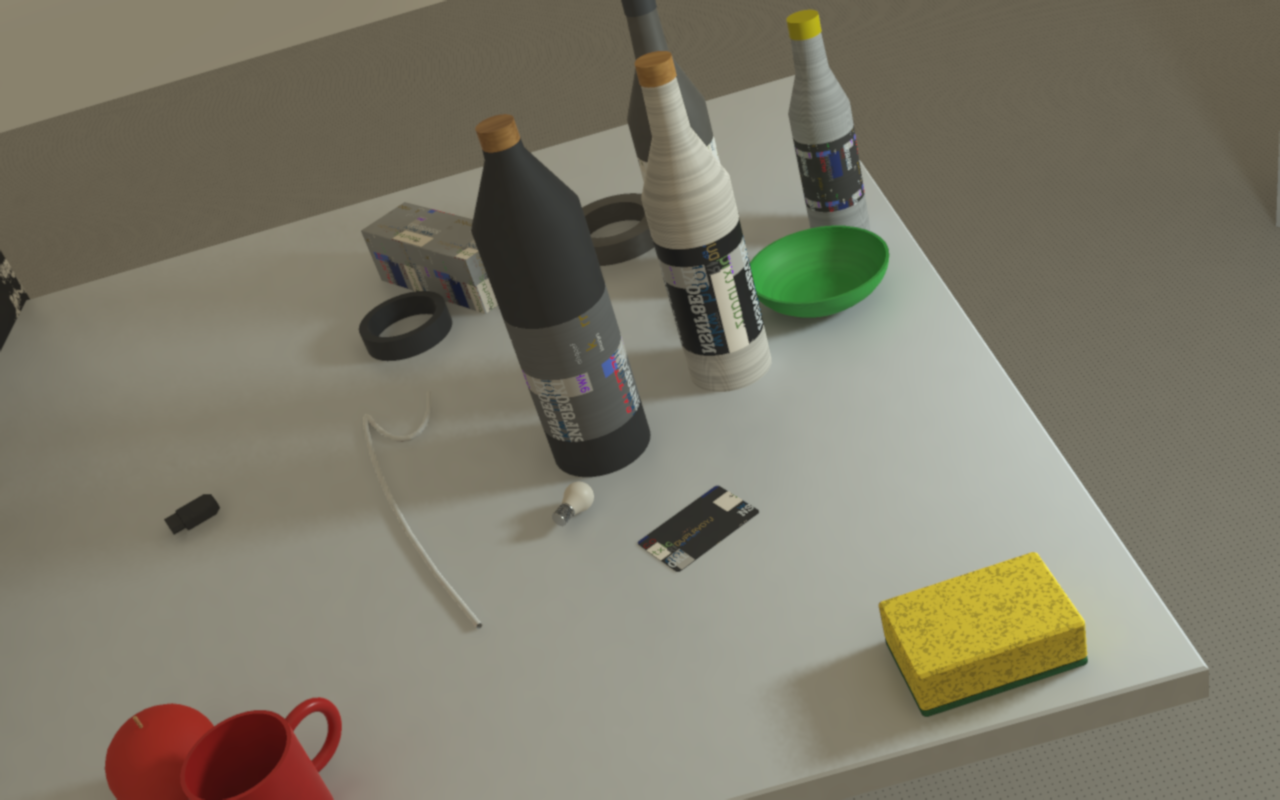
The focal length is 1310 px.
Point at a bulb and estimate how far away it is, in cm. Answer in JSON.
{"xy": [573, 502], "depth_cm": 107.0}
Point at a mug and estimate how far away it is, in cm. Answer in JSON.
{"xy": [255, 755], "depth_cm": 90.0}
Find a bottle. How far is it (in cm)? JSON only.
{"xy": [699, 242], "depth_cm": 108.4}
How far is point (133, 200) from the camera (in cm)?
440.3
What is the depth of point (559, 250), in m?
1.00
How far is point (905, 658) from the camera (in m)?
0.83
